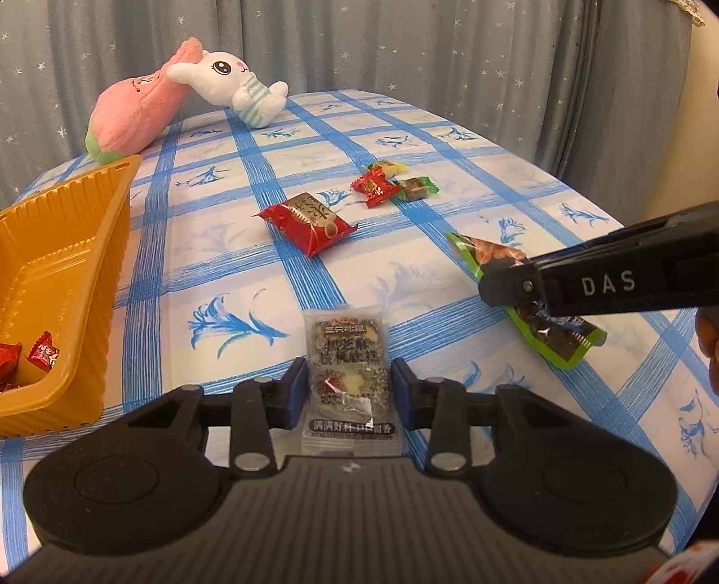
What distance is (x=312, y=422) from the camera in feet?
0.427

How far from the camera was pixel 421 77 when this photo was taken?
777mm

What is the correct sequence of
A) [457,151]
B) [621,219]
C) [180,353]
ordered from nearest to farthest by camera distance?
[180,353] → [457,151] → [621,219]

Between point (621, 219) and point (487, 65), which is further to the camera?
point (621, 219)

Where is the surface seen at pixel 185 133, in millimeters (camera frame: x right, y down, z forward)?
(-294, -269, 505)

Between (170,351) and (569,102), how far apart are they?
57.94 inches

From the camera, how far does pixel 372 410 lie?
132 millimetres

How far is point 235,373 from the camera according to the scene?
17.1 centimetres

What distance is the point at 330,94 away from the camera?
2.206 feet

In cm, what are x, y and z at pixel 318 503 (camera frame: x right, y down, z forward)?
(-0.5, 3.8, 4.9)

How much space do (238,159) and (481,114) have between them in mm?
937

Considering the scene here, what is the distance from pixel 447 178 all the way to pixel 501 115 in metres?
0.879

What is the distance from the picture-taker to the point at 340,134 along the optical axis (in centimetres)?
44.0

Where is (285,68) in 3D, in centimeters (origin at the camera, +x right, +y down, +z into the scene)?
(-14.6, -48.2, 62.8)

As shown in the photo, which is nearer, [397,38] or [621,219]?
[397,38]

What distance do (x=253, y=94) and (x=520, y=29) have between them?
932 millimetres

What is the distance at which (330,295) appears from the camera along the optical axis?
215mm

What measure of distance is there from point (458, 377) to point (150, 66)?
87.0 cm

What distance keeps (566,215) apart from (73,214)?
0.512 m

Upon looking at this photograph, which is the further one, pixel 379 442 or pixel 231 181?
pixel 231 181

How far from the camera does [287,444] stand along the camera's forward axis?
137 mm

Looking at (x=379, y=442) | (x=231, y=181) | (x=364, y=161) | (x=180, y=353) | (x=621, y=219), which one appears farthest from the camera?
(x=621, y=219)

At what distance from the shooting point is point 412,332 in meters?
0.193
